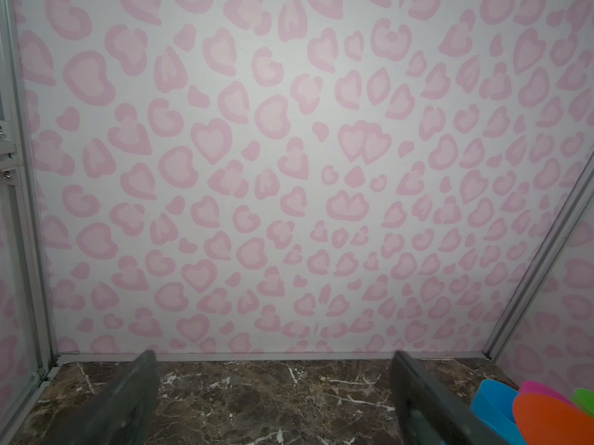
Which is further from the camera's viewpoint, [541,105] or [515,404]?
[541,105]

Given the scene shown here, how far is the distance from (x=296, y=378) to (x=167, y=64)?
638mm

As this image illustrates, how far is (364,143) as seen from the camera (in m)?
0.531

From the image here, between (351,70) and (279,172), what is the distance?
22.0cm

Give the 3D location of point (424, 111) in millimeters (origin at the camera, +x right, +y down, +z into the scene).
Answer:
(258, -214, 545)

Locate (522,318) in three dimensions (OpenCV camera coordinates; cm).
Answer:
(64.9, 26.2, 80.0)

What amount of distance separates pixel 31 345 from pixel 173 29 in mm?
607

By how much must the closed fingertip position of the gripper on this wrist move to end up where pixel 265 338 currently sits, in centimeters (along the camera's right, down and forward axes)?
(-7.1, 22.2, 52.7)

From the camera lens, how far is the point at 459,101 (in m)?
0.558

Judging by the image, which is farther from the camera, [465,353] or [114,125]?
[465,353]

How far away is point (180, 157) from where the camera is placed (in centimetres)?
43.5

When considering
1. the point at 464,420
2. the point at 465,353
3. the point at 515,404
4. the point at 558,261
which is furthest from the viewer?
the point at 465,353

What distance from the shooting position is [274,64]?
0.436m

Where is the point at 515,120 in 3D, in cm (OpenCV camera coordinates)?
(47.8, -21.1, 60.6)

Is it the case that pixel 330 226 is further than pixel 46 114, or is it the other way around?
pixel 330 226

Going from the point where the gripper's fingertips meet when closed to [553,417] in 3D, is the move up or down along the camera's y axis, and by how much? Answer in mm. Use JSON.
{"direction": "down", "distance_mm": 80}

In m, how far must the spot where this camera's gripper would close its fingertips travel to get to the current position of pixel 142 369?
0.044

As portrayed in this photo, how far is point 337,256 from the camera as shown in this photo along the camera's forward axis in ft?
1.969

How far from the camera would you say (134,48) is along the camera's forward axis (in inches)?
14.40

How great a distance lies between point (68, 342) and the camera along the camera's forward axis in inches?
19.11

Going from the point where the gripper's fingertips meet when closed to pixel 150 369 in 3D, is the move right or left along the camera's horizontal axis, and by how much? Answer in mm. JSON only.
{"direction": "left", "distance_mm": 41}

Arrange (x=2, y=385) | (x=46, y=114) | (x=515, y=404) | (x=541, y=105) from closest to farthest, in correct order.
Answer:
(x=515, y=404), (x=46, y=114), (x=2, y=385), (x=541, y=105)

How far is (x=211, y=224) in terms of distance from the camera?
0.491 m

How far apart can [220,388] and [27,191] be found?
0.485 metres

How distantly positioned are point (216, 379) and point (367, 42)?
692mm

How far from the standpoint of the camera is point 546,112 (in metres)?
0.617

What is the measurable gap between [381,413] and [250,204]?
1.636 ft
